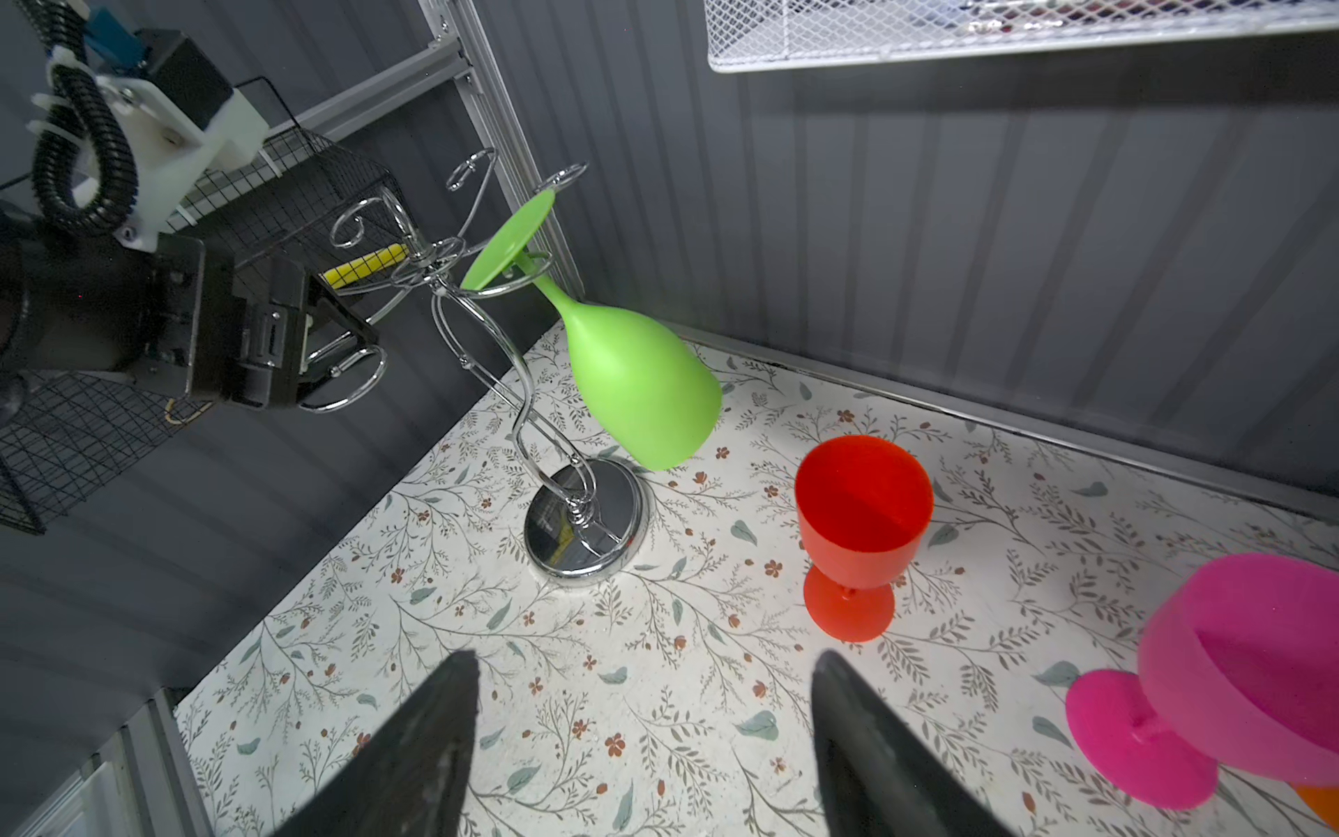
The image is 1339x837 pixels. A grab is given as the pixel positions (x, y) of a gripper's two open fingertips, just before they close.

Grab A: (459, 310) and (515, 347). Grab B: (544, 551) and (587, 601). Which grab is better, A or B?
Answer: A

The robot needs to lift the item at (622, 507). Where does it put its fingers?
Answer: [[430, 353], [525, 345]]

